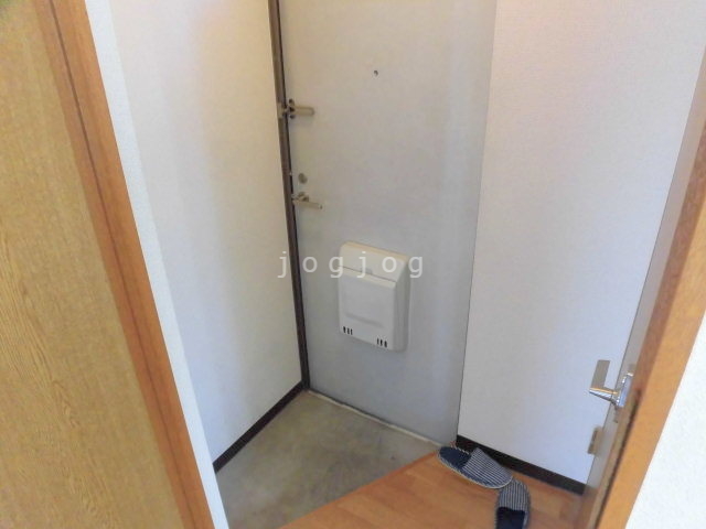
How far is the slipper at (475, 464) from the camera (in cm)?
173.1
